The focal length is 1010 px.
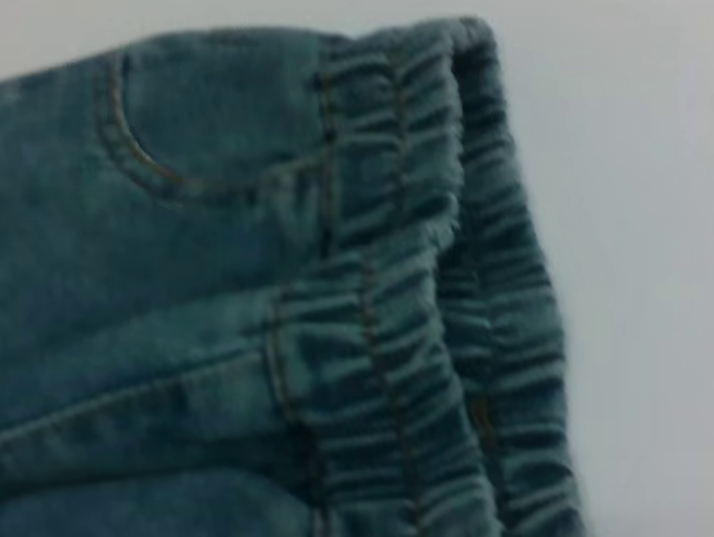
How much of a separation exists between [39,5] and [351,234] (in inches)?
7.41

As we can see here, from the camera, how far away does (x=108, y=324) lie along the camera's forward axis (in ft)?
0.959

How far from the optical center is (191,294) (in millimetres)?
287

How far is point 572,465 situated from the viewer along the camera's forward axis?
0.232 m

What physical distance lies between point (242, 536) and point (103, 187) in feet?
0.449

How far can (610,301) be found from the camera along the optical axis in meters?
0.252

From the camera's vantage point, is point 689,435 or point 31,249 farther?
point 31,249

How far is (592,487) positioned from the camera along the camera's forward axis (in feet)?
0.752

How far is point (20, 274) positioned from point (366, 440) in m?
0.141

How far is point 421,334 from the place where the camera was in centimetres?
22.6

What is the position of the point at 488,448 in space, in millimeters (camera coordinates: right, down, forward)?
(30, 41, 231)

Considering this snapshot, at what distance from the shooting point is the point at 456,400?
0.225m

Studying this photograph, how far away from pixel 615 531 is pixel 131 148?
189 millimetres

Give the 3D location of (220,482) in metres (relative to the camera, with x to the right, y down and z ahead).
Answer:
(-0.032, 0.050, 0.237)

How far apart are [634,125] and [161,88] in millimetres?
149

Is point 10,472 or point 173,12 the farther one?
point 173,12

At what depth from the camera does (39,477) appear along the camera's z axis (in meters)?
0.253

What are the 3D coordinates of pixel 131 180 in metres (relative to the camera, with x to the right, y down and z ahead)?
(-0.070, -0.027, 0.317)

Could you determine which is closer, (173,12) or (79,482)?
(79,482)

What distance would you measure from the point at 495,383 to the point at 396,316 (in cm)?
3.0

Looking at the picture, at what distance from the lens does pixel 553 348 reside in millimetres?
243
